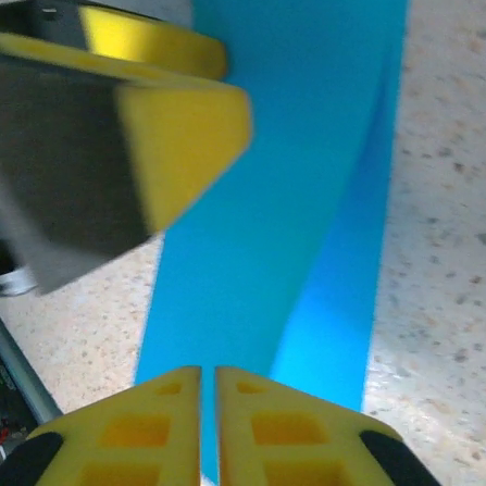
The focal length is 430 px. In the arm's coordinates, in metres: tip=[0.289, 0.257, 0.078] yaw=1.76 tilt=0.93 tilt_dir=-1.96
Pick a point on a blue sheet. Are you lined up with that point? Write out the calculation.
Blue sheet: pixel (312, 32)
Spot straight below the gripper: (372, 330)
Gap right in the picture: about -0.020 m
Gap up in the picture: about 0.106 m
Picture right, in the arm's axes = (cos(yaw), sin(yaw)) = (cos(1.76), sin(1.76)) = (-0.188, 0.982)
Picture up, in the arm's axes = (-sin(yaw), cos(yaw)) = (-0.982, -0.188)
Move = gap right * picture right + gap up * picture up = -0.020 * (-0.188, 0.982) + 0.106 * (-0.982, -0.188) = (-0.100, -0.040) m
Goal = tip + move = (0.289, 0.257) + (-0.100, -0.040) = (0.189, 0.217) m
Distance to move = sqrt((-0.100)^2 + (-0.040)^2) = 0.108 m
Lined up (within 0.02 m)? 0.108 >= 0.02, so no
